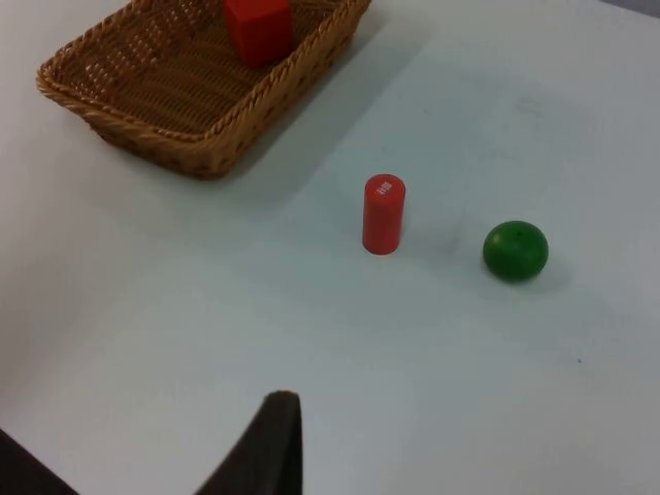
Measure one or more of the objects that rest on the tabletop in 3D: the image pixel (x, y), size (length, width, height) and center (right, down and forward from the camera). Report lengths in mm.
green ball: [514, 251], [42, 33, 39], [128, 9, 443] mm
red cylinder: [385, 194], [27, 27, 60], [38, -20, 456] mm

